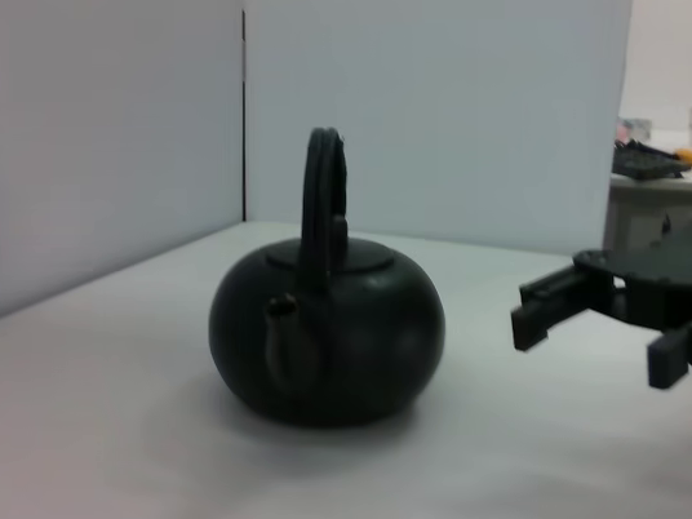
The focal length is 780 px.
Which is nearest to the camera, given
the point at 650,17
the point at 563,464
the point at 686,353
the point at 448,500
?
the point at 686,353

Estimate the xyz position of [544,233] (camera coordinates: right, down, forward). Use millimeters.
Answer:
(203, -27, 811)

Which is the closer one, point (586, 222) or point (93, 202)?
point (93, 202)

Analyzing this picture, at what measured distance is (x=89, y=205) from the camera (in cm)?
66.5

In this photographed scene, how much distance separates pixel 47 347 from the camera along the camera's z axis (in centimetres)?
53.1

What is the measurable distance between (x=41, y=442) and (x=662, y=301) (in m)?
0.307

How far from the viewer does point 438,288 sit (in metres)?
0.679

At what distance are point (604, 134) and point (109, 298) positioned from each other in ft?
1.590

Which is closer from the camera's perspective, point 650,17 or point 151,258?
point 151,258

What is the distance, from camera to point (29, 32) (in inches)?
22.67

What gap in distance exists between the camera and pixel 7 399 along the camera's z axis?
1.492 feet

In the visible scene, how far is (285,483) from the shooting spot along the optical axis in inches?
14.73

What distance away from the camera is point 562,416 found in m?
0.450

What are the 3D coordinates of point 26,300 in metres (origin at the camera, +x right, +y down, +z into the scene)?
(-0.250, 0.032, 0.616)

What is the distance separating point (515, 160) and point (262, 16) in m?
0.309

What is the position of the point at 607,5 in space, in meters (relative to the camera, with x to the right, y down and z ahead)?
(0.240, -0.234, 0.732)

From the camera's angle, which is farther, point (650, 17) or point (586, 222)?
point (650, 17)

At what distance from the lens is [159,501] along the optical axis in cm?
35.7

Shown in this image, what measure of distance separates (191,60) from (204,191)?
13.7 centimetres

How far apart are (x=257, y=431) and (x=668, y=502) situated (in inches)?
7.99

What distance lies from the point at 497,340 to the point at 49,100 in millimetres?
384

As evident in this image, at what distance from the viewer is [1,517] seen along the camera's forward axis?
343 millimetres

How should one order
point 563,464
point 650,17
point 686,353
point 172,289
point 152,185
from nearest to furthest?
point 686,353
point 563,464
point 172,289
point 152,185
point 650,17
